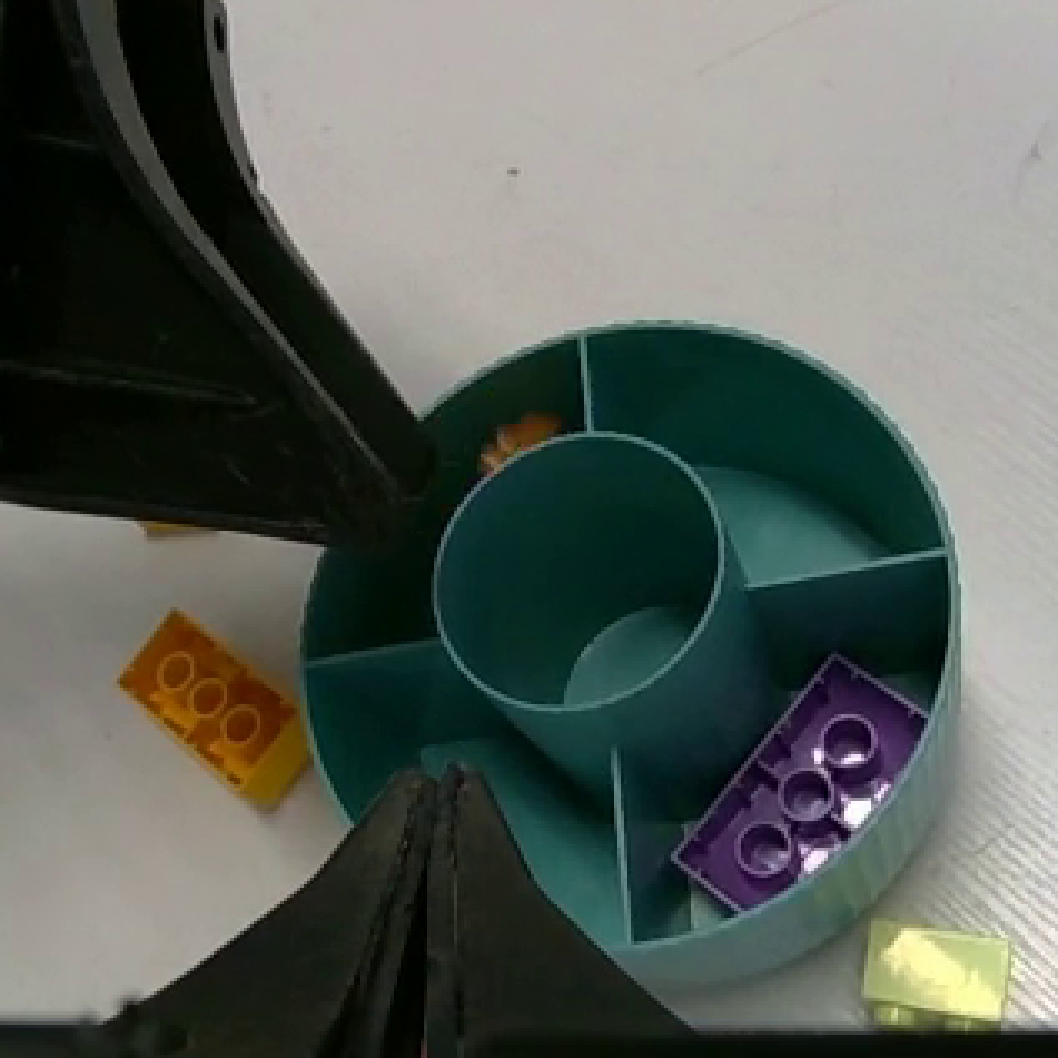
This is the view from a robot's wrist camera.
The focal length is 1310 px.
[request] Turn the picture a full 360 degrees. Is the orange lego at <185, 679> now to the left or right of the purple lego at <822, 769>?
[reply] Left.
[request] If the image is turned a quarter turn clockwise, does the purple lego at <822, 769> end up lower or higher than the orange lego at <185, 679>?
[reply] Lower.
